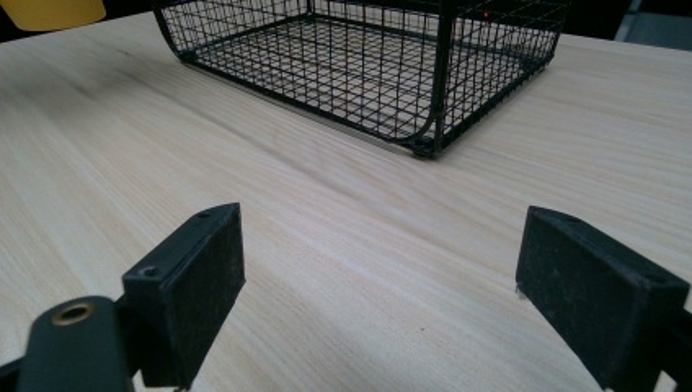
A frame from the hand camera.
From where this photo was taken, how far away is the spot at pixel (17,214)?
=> Maybe 7.8 in.
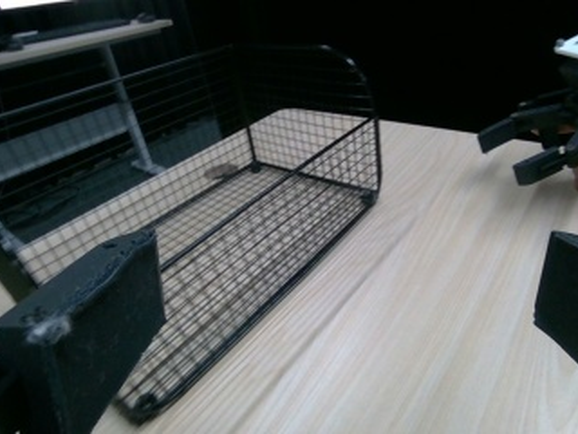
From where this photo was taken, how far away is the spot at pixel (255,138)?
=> Maybe 26.3 in.
